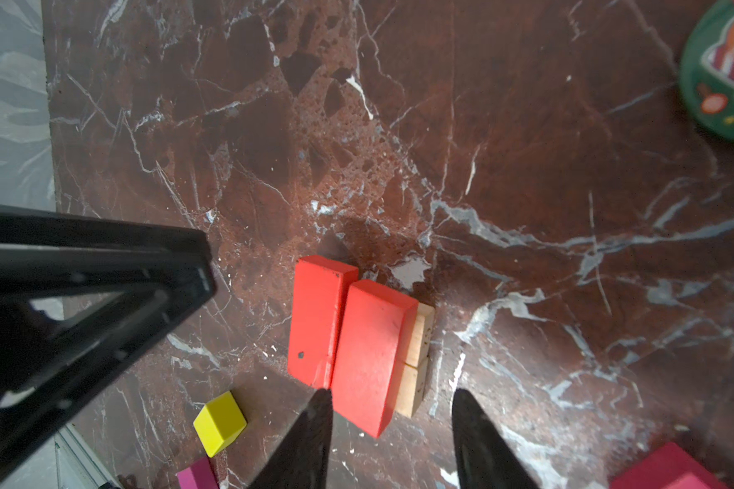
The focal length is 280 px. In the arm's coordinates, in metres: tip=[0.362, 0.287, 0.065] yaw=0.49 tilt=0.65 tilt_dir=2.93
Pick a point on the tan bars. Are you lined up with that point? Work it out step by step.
Tan bars: pixel (416, 348)
Where the gripper would land if it went straight down: (438, 343)
Error right in the image: about -0.006 m
Error up in the image: about 0.001 m
Image right, in the arm's axes = (cos(yaw), sin(yaw)) = (cos(0.49), sin(0.49)) = (0.882, 0.471)
Image up, in the arm's axes = (-sin(yaw), cos(yaw)) = (-0.471, 0.882)
Move = error right * image right + error up * image up = -0.006 * (0.882, 0.471) + 0.001 * (-0.471, 0.882) = (-0.006, -0.002) m
Goal = tip + move = (0.362, 0.287) + (-0.006, -0.002) = (0.356, 0.285) m
Length of the move = sqrt((-0.006)^2 + (-0.002)^2) = 0.006 m
Lined up (within 0.02 m)? 0.006 < 0.02, so yes
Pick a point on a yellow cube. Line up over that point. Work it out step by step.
Yellow cube: pixel (219, 422)
Where the gripper would land if it went straight down: (438, 343)
Error right in the image: about -0.164 m
Error up in the image: about -0.084 m
Image right, in the arm's axes = (cos(yaw), sin(yaw)) = (cos(0.49), sin(0.49)) = (0.882, 0.471)
Image up, in the arm's axes = (-sin(yaw), cos(yaw)) = (-0.471, 0.882)
Move = error right * image right + error up * image up = -0.164 * (0.882, 0.471) + (-0.084) * (-0.471, 0.882) = (-0.105, -0.151) m
Goal = tip + move = (0.362, 0.287) + (-0.105, -0.151) = (0.257, 0.136) m
Length of the move = sqrt((-0.105)^2 + (-0.151)^2) = 0.184 m
Lined up already (within 0.02 m)? 0.184 >= 0.02, so no
